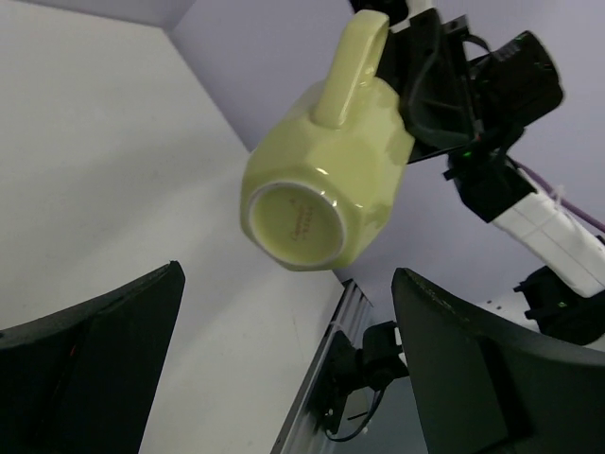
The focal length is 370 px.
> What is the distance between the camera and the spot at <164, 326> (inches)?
5.2 inches.
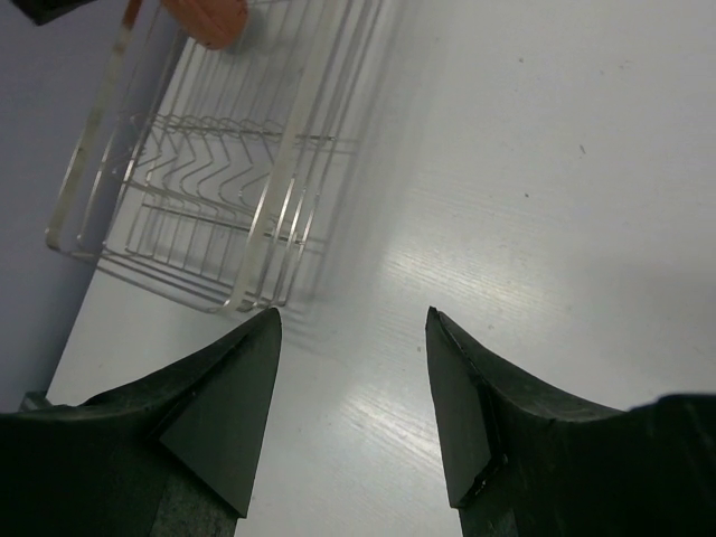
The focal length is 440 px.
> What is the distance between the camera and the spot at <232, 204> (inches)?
20.2 inches.
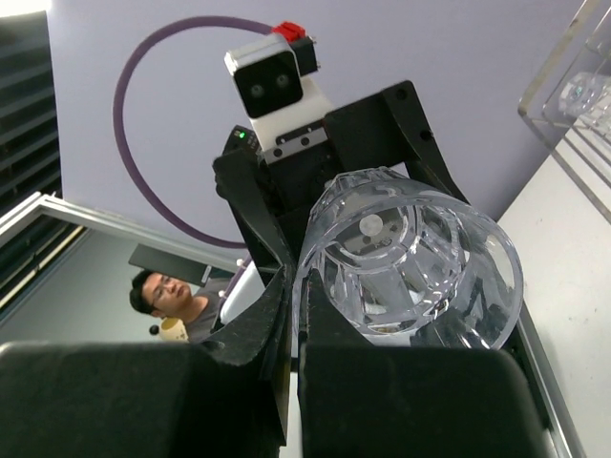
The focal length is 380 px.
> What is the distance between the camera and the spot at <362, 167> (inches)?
9.9 inches.
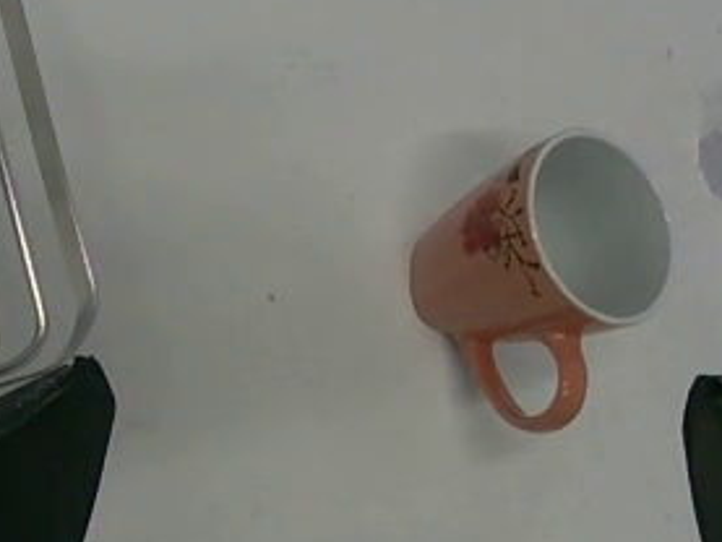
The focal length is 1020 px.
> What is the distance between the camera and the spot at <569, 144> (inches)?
16.1 inches.
